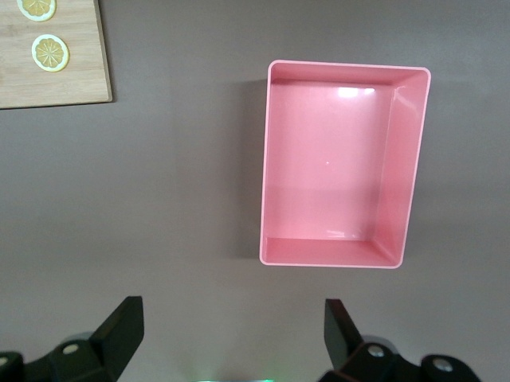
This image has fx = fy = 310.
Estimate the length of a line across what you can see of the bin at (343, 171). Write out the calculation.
True size ≈ 25.7 cm
Edge pixels: (264, 162), (417, 169)
Apparent size = √((417 − 264)² + (169 − 162)²) = 153 px
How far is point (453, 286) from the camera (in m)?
0.634
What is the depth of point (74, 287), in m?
0.625
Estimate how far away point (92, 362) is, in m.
0.099
